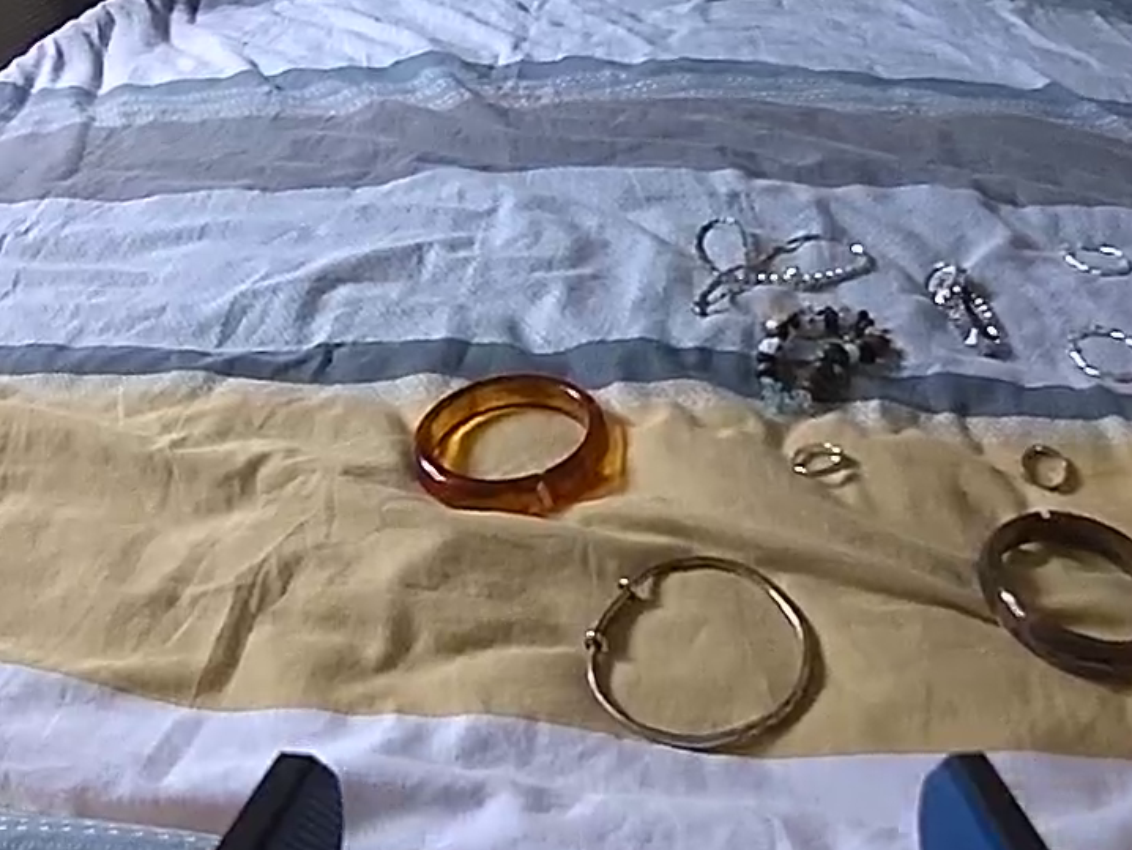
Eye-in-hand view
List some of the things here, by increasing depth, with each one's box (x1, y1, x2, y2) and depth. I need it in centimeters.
dark brown bangle: [415, 374, 620, 516], 35.9 cm
black beaded bracelet: [754, 306, 896, 413], 40.7 cm
silver bracelet: [924, 262, 1011, 356], 45.1 cm
silver bracelet: [694, 216, 873, 317], 47.4 cm

